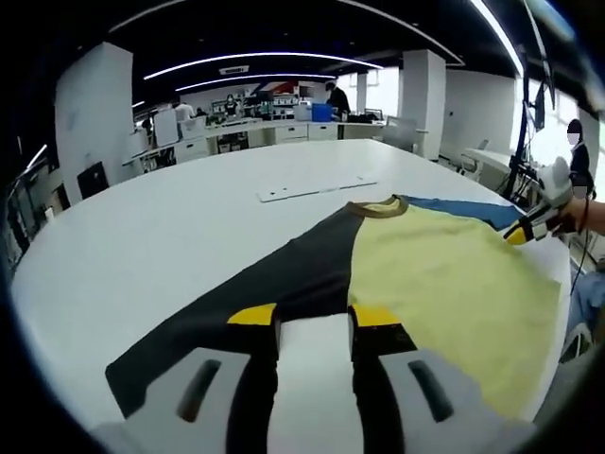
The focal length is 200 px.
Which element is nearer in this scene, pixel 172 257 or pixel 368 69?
pixel 172 257

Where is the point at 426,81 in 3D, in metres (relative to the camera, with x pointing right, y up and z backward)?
(2.359, 2.893, -2.802)

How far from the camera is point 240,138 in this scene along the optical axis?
419.9cm

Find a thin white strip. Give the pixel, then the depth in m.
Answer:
(318,188), 0.449 m

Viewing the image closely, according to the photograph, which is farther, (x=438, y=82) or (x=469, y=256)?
(x=438, y=82)

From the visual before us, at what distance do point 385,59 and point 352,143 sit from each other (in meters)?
5.49

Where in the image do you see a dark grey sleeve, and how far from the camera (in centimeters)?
[273, 274], 23.4 centimeters

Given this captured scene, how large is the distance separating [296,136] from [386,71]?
15.396 feet

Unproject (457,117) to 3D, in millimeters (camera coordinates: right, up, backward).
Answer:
(3478, 2518, -3319)

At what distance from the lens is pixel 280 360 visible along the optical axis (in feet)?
0.48

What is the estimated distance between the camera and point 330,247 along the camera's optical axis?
0.903ft

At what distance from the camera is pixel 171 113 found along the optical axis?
1.45 m

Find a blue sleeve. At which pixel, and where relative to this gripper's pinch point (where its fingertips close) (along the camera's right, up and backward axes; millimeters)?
[454,207], offset (328, 86, -246)

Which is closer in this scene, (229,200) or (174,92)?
(229,200)

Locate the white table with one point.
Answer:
(169, 236)

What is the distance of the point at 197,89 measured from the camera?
15.088 feet

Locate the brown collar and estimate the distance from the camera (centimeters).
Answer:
(376, 207), 36.0 centimeters

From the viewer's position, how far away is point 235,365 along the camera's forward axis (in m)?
0.05

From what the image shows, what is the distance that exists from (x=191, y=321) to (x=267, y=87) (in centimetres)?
700.9

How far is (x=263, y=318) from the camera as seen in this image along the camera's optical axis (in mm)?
90

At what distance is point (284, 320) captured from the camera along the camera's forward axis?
0.18 metres

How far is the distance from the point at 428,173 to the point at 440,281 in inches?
20.00
